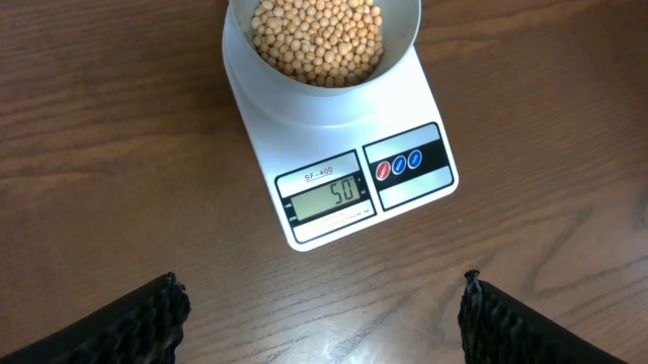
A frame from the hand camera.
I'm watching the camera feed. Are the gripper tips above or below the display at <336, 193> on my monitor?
Below.

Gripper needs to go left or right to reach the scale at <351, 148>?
right

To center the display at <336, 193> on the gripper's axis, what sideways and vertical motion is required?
0.3 in right, 1.9 in down.

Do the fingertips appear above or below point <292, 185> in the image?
Below.

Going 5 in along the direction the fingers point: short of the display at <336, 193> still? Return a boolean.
true

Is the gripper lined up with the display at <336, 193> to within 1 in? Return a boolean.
false

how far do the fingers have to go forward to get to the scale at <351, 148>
Approximately 6.8 in.

